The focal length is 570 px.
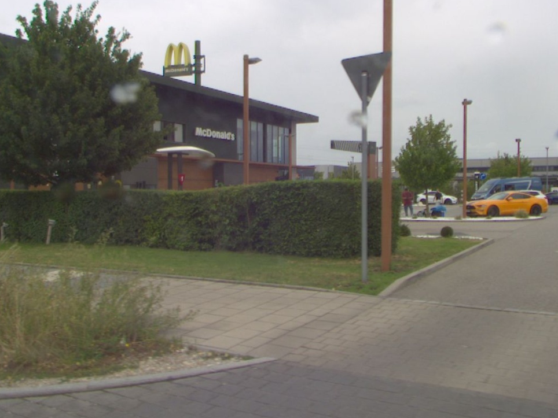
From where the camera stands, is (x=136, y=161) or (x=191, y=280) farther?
(x=136, y=161)

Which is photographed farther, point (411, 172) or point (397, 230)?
point (411, 172)

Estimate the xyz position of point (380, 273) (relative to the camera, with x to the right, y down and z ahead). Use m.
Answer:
(1.75, 1.06, 9.90)

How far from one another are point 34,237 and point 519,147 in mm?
47953

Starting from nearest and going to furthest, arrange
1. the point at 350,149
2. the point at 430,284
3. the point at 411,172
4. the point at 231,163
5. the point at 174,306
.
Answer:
the point at 174,306 < the point at 430,284 < the point at 350,149 < the point at 411,172 < the point at 231,163

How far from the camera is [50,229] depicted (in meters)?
15.1

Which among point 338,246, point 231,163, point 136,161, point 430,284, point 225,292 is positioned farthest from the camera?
point 231,163

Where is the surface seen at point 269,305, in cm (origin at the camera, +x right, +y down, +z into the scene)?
(-13, 118, 721)

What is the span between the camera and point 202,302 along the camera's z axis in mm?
7359

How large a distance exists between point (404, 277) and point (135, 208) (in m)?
7.92

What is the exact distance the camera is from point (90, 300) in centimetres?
598

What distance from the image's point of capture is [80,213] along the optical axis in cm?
1479

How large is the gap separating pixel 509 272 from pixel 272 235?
15.5ft

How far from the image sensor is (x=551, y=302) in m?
7.17

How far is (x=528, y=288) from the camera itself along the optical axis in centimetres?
823

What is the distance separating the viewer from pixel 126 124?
642 inches

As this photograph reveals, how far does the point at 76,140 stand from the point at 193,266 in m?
5.80

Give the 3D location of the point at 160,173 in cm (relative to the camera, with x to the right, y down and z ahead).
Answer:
(-882, -257, 4188)

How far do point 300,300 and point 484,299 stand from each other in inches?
93.4

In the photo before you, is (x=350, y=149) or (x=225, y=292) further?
(x=350, y=149)

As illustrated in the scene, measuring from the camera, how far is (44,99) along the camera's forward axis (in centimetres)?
1381

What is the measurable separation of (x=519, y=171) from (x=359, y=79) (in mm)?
49724

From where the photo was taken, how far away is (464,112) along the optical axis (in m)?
28.7
